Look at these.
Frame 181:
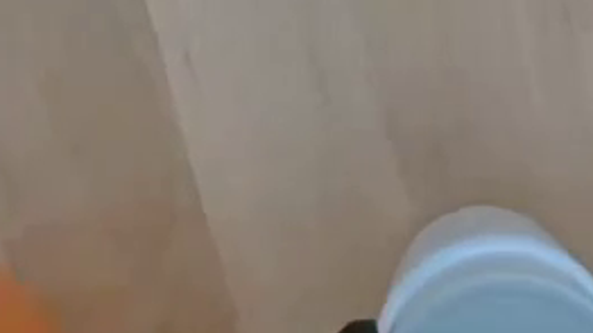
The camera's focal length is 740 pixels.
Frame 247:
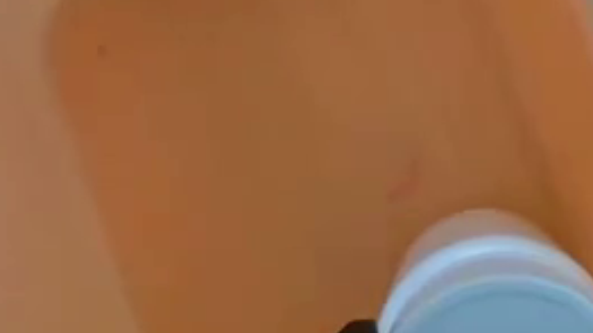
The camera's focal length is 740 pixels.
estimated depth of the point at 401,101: 165 millimetres
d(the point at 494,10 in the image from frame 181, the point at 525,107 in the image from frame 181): 23 millimetres
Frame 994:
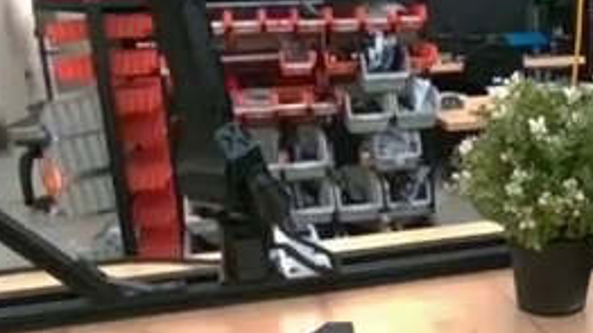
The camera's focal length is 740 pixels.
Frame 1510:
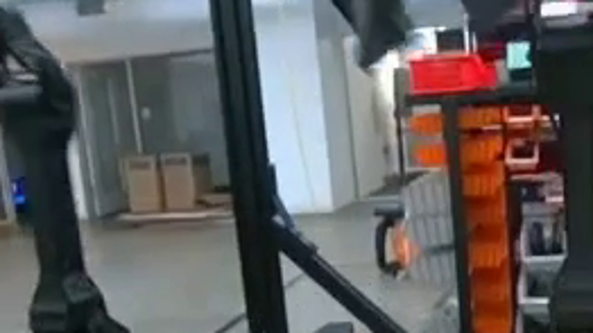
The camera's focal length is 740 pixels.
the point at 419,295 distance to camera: 3515 millimetres
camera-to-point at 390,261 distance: 4480 millimetres
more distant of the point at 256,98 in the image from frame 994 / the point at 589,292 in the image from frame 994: the point at 256,98 in the image from frame 994
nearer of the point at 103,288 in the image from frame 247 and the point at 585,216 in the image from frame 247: the point at 585,216 in the image from frame 247
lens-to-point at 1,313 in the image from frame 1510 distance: 5098 millimetres
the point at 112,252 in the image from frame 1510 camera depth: 5819 millimetres
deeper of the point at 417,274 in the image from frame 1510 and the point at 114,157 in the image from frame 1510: the point at 114,157 in the image from frame 1510
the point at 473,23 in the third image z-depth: 4473 millimetres
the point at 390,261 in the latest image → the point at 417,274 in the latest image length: 1465 millimetres
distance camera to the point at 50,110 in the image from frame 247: 192 millimetres
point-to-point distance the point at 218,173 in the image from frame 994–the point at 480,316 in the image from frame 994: 279 millimetres
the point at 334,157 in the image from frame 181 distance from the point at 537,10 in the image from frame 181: 57 millimetres
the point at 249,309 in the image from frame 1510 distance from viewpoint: 814 millimetres
